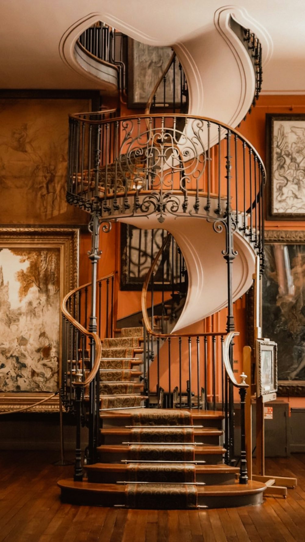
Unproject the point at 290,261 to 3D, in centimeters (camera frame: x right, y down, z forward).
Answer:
(183, -13, 806)

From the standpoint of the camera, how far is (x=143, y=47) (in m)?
8.30

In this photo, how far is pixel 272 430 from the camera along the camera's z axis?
740 centimetres

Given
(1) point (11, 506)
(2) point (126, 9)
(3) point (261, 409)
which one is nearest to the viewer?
(1) point (11, 506)

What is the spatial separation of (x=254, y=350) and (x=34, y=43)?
15.1 feet

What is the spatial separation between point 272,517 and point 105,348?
9.67ft

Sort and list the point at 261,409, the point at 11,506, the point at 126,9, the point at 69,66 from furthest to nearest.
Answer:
the point at 69,66
the point at 126,9
the point at 261,409
the point at 11,506

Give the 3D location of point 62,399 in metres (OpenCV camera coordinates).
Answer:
(-0.99, 1.40, 6.62)

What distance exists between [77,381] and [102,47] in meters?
4.81

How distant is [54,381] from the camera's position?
7719 mm

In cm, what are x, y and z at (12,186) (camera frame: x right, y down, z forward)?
(-189, -114, 819)

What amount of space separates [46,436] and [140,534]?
376cm

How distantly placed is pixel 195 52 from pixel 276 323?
3552 millimetres

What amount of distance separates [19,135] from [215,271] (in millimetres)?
3391

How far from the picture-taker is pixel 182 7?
6539 millimetres

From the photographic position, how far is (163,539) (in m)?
3.97

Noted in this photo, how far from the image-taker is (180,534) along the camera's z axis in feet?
13.4

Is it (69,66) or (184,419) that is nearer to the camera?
(184,419)

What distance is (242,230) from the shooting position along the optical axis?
627 cm

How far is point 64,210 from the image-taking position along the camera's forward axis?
26.6 ft

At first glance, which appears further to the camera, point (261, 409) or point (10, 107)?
point (10, 107)

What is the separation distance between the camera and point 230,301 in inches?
226
